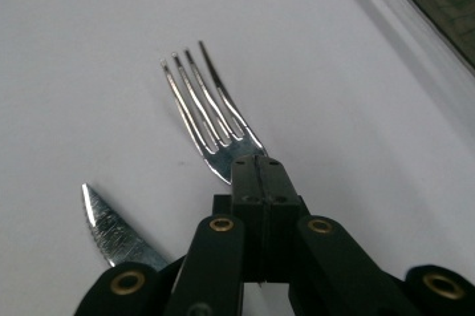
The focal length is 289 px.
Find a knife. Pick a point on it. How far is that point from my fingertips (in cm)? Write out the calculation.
Where the fingertips would meet: at (247, 179), depth ≈ 11.2 cm
Knife: at (109, 227), depth ≈ 10.2 cm
Forward = object depth − fingertip depth = 10.2 − 11.2 = -1.0 cm
Right of the fingertips ≈ -5.0 cm
Down from the fingertips ≈ 1.7 cm
Straight-line distance = √(forward² + right² + down²) = √((-1.0)² + (-5.0)² + 1.7²) = 5.4 cm
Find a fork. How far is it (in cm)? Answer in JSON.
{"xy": [210, 117], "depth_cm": 12.3}
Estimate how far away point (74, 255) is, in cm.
9.9
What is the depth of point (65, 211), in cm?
10.4
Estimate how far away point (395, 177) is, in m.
0.116
